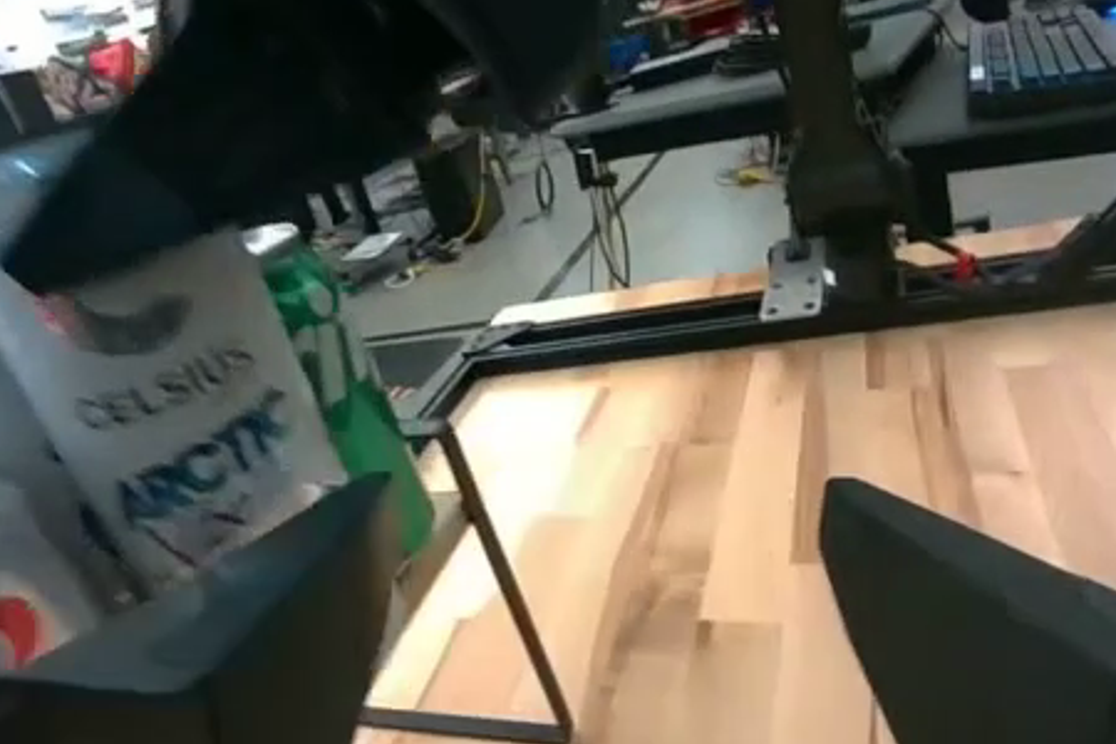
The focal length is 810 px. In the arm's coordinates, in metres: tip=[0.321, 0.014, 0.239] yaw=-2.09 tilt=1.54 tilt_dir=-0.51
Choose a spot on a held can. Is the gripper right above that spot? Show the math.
Held can: at (197, 422)
Spot straight below the gripper: below the image
Offset right in the image ≈ -0.087 m
Offset up in the image ≈ 0.065 m
Image right, in the arm's axes = (cos(yaw), sin(yaw)) = (cos(-2.09), sin(-2.09)) = (-0.496, -0.868)
Image up, in the arm's axes = (-sin(yaw), cos(yaw)) = (0.868, -0.496)
Move = offset right * image right + offset up * image up = -0.087 * (-0.496, -0.868) + 0.065 * (0.868, -0.496) = (0.100, 0.043) m
New position = tip + move = (0.321, 0.014) + (0.100, 0.043) = (0.421, 0.057) m
Length of the move = sqrt(0.100^2 + 0.043^2) = 0.109 m
Lined up (within 0.02 m)? 0.109 >= 0.02, so no
